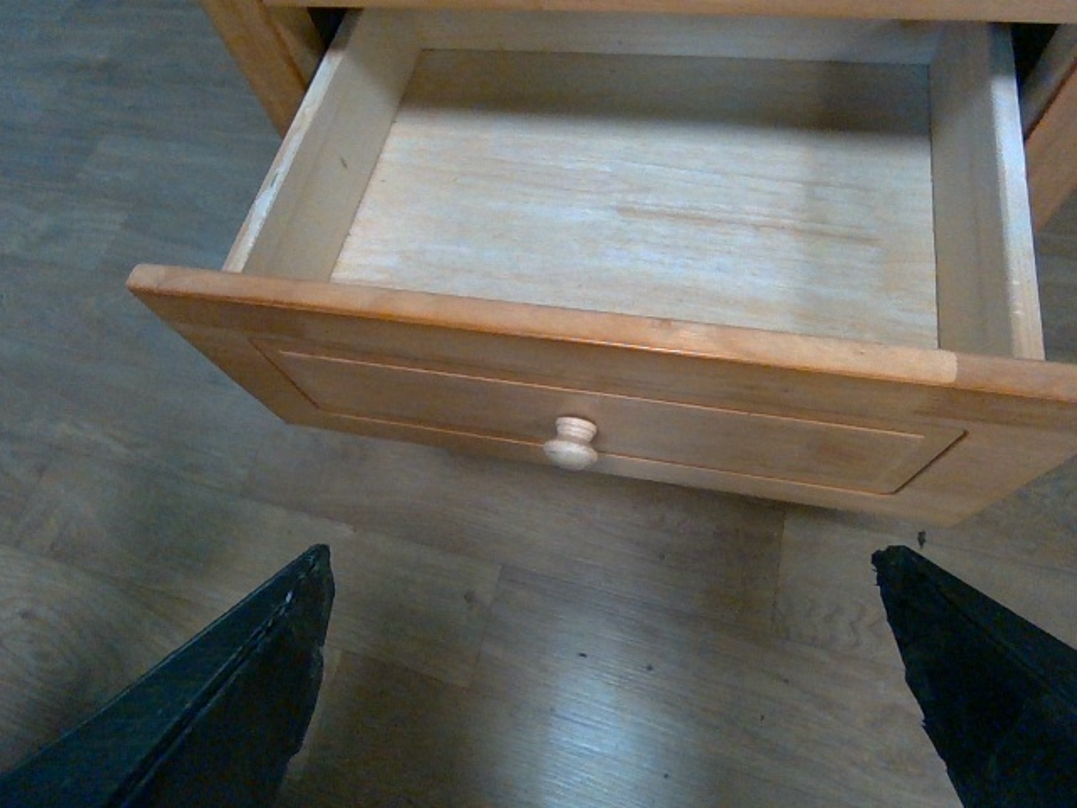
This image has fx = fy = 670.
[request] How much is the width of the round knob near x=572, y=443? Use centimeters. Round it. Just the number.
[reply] 2
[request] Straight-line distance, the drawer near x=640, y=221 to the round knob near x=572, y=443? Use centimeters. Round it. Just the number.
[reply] 16
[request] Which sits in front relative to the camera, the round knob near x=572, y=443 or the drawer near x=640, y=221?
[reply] round knob
